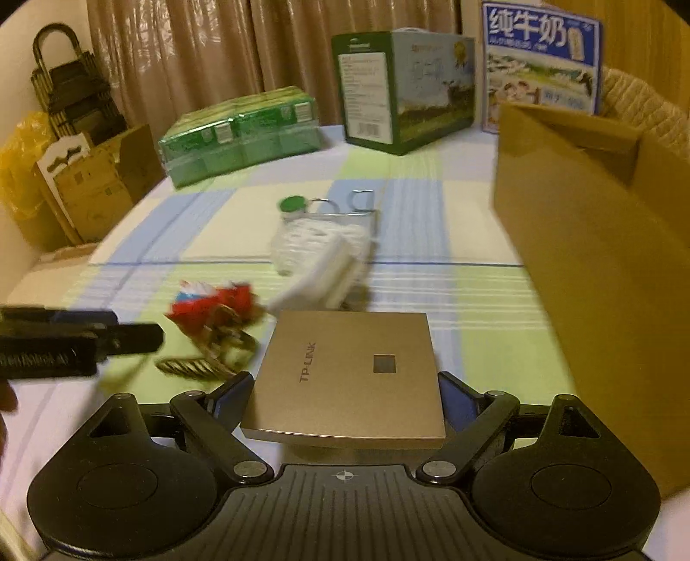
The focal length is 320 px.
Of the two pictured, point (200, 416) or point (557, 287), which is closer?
point (200, 416)

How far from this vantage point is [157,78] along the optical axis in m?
1.167

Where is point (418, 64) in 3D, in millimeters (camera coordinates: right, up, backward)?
(110, 350, -383)

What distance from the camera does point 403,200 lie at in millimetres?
363

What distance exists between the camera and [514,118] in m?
0.223

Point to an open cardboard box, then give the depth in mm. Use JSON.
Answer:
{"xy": [582, 259], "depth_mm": 159}

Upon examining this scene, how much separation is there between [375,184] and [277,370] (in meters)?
0.327

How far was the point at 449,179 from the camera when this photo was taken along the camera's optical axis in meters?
0.393

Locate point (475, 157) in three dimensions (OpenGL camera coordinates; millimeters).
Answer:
(205, 222, -445)

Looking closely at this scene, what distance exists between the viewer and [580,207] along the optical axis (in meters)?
0.152

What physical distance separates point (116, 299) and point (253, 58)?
1352mm

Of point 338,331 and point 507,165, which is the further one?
point 507,165

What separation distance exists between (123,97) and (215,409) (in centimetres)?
205.1

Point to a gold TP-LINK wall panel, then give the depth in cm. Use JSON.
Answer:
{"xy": [349, 367], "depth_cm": 13.6}

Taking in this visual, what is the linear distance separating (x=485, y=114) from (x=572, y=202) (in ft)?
1.556

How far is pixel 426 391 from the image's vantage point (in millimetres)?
125

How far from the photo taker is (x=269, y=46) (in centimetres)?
102.5

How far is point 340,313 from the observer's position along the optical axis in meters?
0.162
